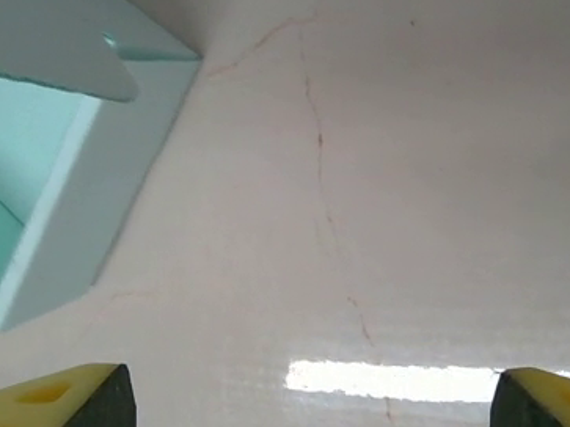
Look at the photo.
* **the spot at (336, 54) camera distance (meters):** 0.168
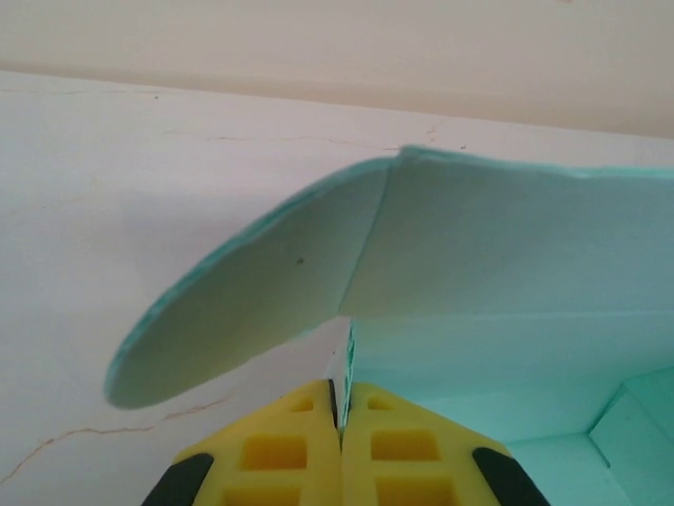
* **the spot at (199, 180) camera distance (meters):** 0.284
